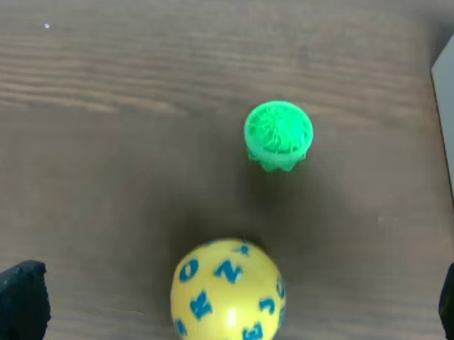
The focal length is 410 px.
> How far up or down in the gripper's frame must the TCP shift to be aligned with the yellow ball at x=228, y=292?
down by 9.4 cm
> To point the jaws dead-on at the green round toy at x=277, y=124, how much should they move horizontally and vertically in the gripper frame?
right by 2.8 cm, down by 5.5 cm
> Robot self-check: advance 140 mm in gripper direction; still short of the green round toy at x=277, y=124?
yes
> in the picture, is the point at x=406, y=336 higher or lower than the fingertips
lower
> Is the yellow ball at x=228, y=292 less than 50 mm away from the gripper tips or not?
no
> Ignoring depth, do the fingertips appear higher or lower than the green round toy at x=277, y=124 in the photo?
lower
